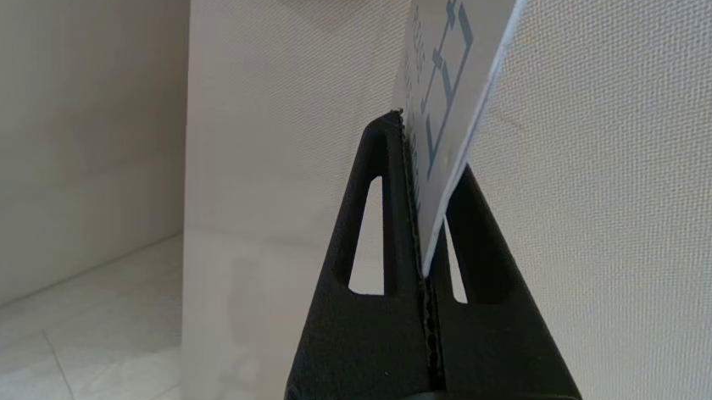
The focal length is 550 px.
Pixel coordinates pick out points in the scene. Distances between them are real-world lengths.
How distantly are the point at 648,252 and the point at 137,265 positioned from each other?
95.6 cm

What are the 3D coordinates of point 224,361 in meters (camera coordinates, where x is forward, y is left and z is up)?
(0.561, 0.134, -0.161)

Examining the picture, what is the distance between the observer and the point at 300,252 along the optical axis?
1.170ft

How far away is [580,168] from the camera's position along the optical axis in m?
0.199

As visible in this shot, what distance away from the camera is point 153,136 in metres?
0.818

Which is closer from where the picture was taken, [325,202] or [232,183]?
[325,202]

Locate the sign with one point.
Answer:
(456, 24)

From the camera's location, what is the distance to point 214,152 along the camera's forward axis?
1.203 feet

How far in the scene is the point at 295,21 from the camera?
0.254 meters

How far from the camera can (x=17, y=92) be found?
24.72 inches

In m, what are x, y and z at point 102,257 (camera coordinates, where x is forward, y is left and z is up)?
(0.973, 0.453, -0.100)

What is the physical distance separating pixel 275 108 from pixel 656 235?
0.634 feet

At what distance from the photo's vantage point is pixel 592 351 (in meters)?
0.235

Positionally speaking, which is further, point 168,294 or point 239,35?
point 168,294

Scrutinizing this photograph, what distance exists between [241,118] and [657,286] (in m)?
0.231

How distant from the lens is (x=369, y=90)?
25.0cm

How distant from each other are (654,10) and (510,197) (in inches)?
3.54

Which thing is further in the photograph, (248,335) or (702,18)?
(248,335)
